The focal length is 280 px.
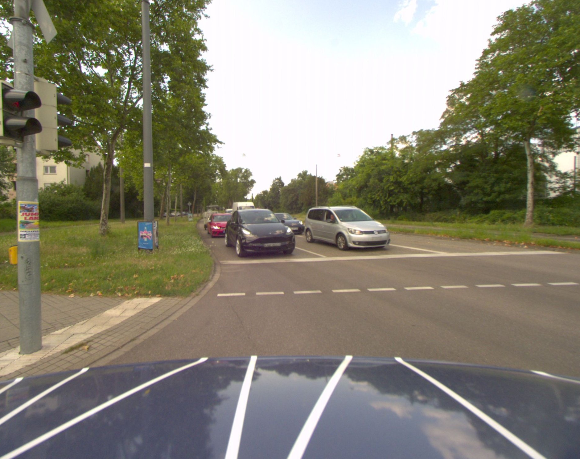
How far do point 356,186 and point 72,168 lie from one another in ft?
140

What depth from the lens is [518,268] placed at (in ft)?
26.5

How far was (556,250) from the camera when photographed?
33.7 ft

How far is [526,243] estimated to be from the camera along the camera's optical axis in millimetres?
11200

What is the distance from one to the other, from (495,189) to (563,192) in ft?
22.1

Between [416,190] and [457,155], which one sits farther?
[416,190]

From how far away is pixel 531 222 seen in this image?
68.7 feet

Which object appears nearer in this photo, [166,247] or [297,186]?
[166,247]

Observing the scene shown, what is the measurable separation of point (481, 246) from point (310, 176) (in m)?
57.6

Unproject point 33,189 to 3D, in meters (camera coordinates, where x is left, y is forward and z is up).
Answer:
(39.11, 37.78, 5.99)

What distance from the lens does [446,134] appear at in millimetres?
25917

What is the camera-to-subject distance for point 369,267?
8.36 metres

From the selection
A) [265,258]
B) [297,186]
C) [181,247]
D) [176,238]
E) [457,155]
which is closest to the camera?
[265,258]

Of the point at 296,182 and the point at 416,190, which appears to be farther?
the point at 296,182

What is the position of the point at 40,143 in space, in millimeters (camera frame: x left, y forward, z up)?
(2907, 2864, 996)

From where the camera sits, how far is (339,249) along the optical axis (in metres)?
10.5

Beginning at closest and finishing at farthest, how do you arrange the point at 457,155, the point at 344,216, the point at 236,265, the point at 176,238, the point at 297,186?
the point at 236,265 < the point at 344,216 < the point at 176,238 < the point at 457,155 < the point at 297,186

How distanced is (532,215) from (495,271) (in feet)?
56.2

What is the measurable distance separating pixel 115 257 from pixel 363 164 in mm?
28499

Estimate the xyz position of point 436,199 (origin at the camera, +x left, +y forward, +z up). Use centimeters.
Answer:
(-1485, 3131, 319)

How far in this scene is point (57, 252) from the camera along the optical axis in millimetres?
9752

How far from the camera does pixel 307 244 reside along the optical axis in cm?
1324

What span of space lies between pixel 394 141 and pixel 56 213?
41.0 metres
